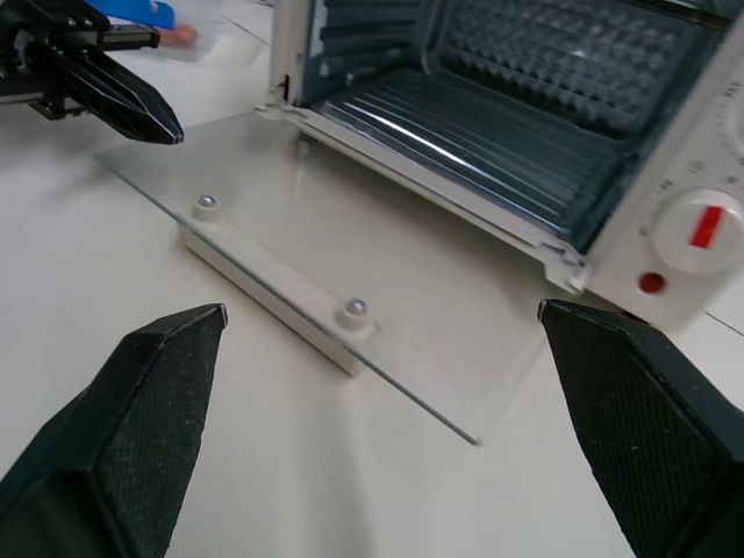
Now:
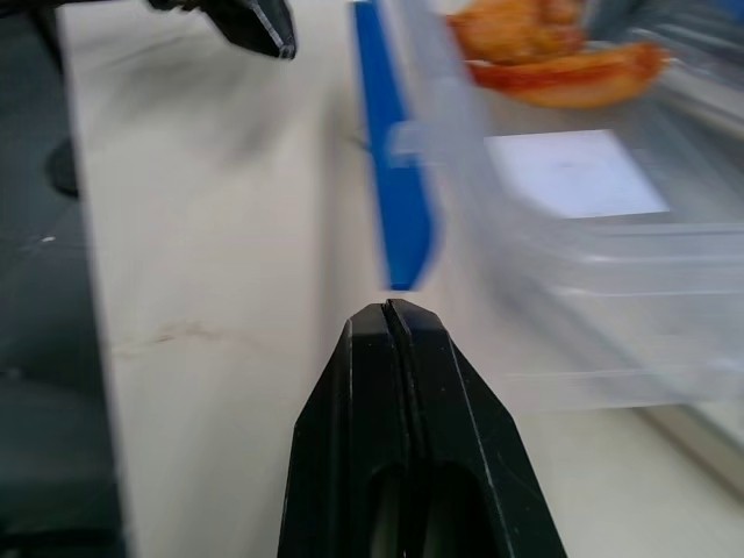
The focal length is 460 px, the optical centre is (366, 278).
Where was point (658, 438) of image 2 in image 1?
[318, 358]
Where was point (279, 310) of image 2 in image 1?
[47, 296]
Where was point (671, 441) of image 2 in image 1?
[325, 359]
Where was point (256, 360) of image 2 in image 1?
[21, 331]
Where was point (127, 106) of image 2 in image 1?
out of view
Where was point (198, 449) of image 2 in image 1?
out of view
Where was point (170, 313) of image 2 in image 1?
out of view
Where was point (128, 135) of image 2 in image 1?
out of view
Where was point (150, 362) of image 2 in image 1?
out of view
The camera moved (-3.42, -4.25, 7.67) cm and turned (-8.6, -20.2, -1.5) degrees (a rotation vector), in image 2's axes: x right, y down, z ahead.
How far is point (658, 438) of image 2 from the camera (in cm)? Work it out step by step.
In image 1: (318, 358)
Lens distortion: small
Corrected for the turn = (318, 358) rotated by (8.6, 20.2, 1.5) degrees = (481, 289)
Disparity in x = 481 - 658 = -177 px
Pixels from centre = 481 - 366 = 115 px
Depth = (focal length * move right - pixels from centre * move ahead) / disparity = (460 * (-3.42) - 115 * 7.67) / (-177) = (-1573.2 - 882.05) / (-177) = -2455.25 / (-177) = 13.9 cm
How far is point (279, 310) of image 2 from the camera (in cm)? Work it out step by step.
In image 1: (47, 296)
Lens distortion: small
Corrected for the turn = (47, 296) rotated by (8.6, 20.2, 1.5) degrees = (246, 223)
Disparity in y = 223 - 310 = -87 px
Pixels from centre = 223 - 278 = -55 px
Depth = (focal length * move down - pixels from centre * move ahead) / disparity = (460 * (-4.25) - (-55) * 7.67) / (-87) = (-1955 - (-421.85)) / (-87) = -1533.15 / (-87) = 17.6 cm
